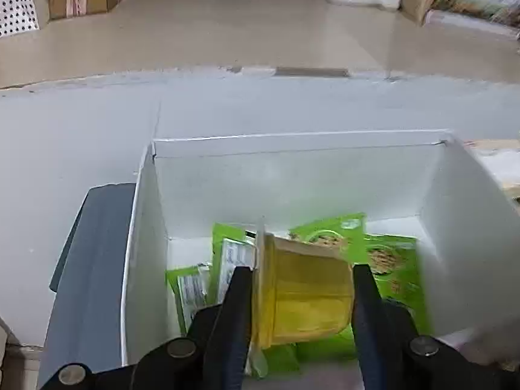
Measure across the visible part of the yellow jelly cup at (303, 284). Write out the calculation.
True size ≈ 3.3 cm
Opposite edges: (300, 342), (306, 243)
Size in pixels = sqrt((306 - 300)^2 + (342 - 243)^2) = 99 px
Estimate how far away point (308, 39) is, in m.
0.505
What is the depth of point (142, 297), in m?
0.208
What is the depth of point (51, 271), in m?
0.523
